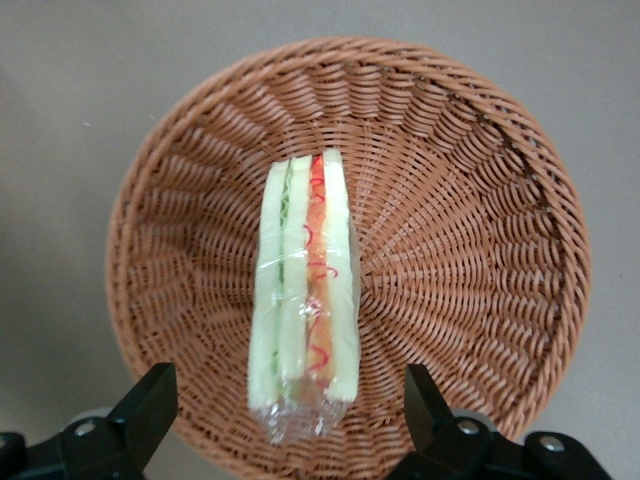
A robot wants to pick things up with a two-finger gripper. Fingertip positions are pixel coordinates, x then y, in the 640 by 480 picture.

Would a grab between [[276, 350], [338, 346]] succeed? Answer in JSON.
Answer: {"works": false, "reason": "too_narrow"}

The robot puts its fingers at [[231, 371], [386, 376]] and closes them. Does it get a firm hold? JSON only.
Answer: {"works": true}

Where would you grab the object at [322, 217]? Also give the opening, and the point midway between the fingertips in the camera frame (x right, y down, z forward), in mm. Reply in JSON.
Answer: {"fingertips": [[235, 324], [377, 320]], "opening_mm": 71, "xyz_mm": [-8, 38, 191]}

